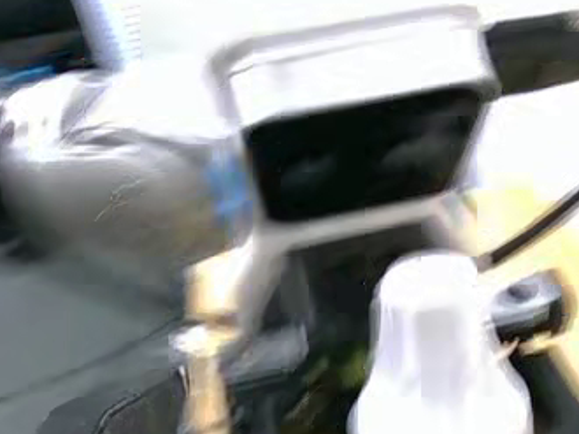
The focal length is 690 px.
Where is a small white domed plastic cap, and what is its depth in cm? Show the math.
Pixel: (441, 422)
Endpoints: (350, 416), (529, 403)
Size in the image = sqrt((529 - 350)^2 + (416 - 403)^2) = 179 px
Physical size: about 2.6 cm
Depth = focal length * physical size / size in the image = 690 * 2.6 / 179 = 10.0 cm
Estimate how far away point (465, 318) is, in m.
0.09
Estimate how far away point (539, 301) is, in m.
0.15
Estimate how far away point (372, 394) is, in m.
0.10
